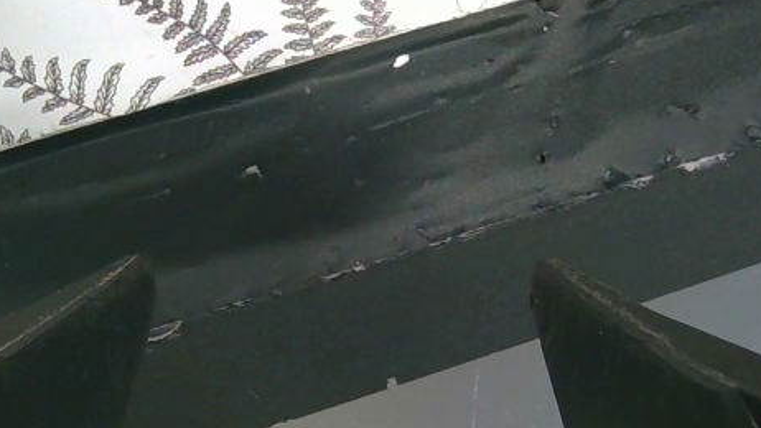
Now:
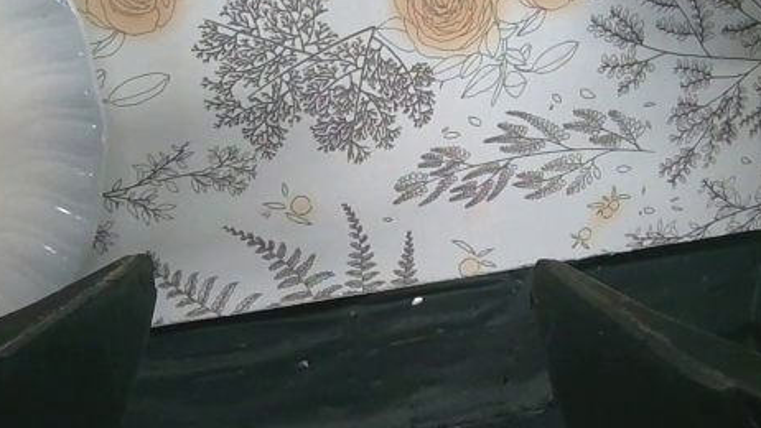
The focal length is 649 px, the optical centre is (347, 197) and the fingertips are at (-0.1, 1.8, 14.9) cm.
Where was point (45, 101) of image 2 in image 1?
out of view
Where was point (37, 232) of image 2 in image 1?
out of view
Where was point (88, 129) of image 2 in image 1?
out of view
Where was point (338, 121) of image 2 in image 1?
out of view
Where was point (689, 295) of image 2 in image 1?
out of view
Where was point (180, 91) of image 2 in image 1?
out of view
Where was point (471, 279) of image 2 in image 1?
[478, 17]
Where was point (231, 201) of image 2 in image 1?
out of view
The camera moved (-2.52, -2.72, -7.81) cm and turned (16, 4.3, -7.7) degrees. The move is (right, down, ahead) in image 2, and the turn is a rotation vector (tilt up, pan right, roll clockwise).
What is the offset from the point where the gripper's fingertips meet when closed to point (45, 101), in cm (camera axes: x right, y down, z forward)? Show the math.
Match in image 1: out of view, so can't triangulate
Depth ≈ 17.3 cm
Right of the camera = (x - centre x) * depth / focal length = (45 - 347) * 17.3 / 649 = -8.1 cm
Down from the camera = (y - centre y) * depth / focal length = (101 - 197) * 17.3 / 649 = -2.6 cm
From the fingertips = (right, down, depth) - fingertips = (-8.1, -2.6, 17.3) - (-0.1, 1.8, 14.9) = (-8.0, -4.4, 2.4) cm
Between the fingers? no
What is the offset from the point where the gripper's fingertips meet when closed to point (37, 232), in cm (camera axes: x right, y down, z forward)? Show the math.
Match in image 1: out of view, so can't triangulate
Depth ≈ 18.1 cm
Right of the camera ≈ -8.8 cm
Down from the camera ≈ 1.0 cm
From the fingertips = (right, down, depth) - fingertips = (-8.8, 1.0, 18.1) - (-0.1, 1.8, 14.9) = (-8.7, -0.8, 3.2) cm
Between the fingers? no
